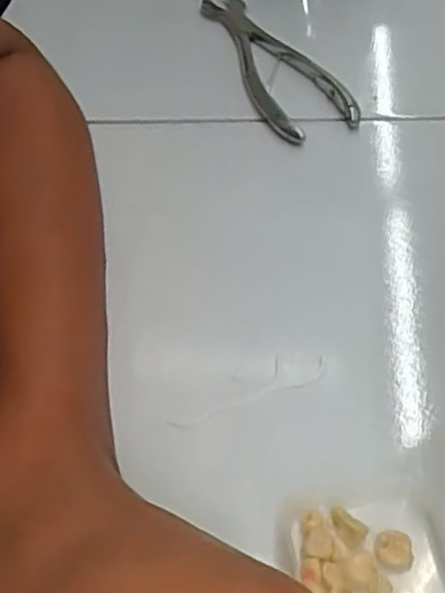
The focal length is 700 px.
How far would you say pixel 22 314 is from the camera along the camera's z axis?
24.7cm

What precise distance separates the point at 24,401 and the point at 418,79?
2.079 ft

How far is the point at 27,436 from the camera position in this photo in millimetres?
222

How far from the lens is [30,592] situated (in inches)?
6.89

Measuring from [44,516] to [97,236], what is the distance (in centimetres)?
15.2

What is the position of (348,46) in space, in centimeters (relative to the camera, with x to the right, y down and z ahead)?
(13.0, -25.9, 71.0)

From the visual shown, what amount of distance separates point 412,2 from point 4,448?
0.55 meters

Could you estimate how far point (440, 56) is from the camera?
68.9cm

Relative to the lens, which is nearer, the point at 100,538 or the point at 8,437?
the point at 100,538

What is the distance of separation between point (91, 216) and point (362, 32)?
1.521ft

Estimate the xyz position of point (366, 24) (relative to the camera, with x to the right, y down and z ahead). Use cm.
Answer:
(13.9, -26.2, 65.7)

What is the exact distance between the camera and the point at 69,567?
0.588 feet

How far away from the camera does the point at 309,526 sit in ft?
0.81

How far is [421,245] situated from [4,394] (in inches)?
13.64

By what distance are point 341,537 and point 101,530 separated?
9.4 centimetres

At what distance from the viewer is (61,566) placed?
7.08 inches

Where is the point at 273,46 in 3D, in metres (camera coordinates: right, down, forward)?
(0.035, -0.172, 0.474)

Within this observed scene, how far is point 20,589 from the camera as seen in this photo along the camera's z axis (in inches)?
6.93

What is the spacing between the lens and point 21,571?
0.18 meters

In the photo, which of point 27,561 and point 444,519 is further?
point 444,519
